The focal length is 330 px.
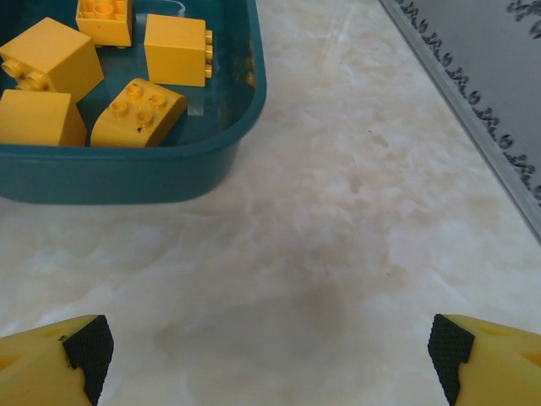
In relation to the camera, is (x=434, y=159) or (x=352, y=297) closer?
(x=352, y=297)

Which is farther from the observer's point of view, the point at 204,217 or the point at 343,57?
the point at 343,57

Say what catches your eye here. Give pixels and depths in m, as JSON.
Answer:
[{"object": "dark teal tray", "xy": [128, 173], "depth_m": 0.143}]

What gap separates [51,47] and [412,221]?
0.807 ft

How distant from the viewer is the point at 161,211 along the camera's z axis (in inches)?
7.67

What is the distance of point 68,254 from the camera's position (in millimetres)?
175

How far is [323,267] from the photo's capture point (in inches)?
7.63

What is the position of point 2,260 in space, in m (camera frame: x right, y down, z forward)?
(-0.137, 0.028, 0.168)

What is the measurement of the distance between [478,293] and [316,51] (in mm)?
226

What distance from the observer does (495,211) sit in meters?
0.235

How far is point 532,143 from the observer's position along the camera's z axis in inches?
11.85

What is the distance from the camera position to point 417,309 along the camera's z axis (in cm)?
19.0

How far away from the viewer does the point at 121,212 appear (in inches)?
7.49

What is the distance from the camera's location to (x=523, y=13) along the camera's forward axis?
29.3 cm

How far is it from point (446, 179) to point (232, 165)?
15.6cm

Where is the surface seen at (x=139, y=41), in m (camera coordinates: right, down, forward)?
(-0.101, -0.127, 0.253)

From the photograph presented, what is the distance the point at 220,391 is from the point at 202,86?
19.6 centimetres

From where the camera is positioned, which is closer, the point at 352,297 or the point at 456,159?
the point at 352,297
